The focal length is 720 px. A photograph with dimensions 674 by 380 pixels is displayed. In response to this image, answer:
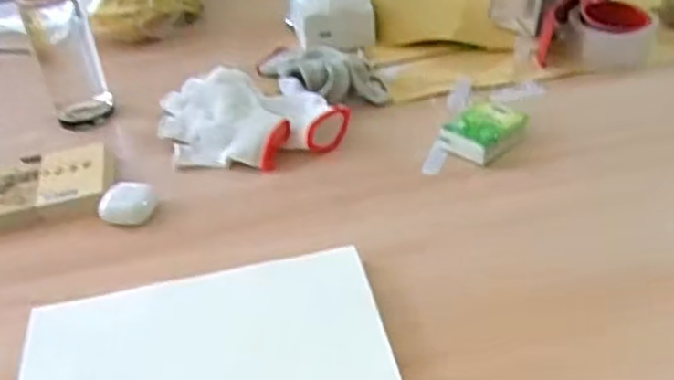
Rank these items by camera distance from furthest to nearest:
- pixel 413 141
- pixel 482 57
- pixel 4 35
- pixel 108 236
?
pixel 4 35, pixel 482 57, pixel 413 141, pixel 108 236

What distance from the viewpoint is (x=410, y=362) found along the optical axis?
1.703 feet

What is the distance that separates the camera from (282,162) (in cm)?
72.5

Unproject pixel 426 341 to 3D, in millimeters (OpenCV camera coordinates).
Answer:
(66, 113, 538)

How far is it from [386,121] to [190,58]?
0.324m

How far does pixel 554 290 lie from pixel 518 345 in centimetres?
6.8

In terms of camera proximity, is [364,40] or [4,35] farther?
[4,35]

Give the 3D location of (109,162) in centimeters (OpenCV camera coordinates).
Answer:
(-23.1, -2.8, 73.2)

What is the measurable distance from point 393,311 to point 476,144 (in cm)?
21.0

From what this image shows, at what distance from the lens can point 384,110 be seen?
0.801 m

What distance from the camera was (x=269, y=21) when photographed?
41.66 inches

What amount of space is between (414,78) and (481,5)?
182 mm

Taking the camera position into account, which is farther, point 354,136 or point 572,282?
point 354,136

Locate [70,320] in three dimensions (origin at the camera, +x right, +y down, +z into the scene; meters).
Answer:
(-0.202, 0.099, 0.547)

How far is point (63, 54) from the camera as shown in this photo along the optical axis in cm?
75.6

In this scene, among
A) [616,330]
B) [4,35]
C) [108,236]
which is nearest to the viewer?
[616,330]

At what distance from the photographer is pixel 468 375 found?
510 mm

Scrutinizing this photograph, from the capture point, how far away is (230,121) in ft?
2.443

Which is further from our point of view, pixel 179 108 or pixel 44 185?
pixel 179 108

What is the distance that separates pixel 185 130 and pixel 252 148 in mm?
82

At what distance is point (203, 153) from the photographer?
731 mm

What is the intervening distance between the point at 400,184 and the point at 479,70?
0.234 metres

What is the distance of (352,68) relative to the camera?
2.669 feet
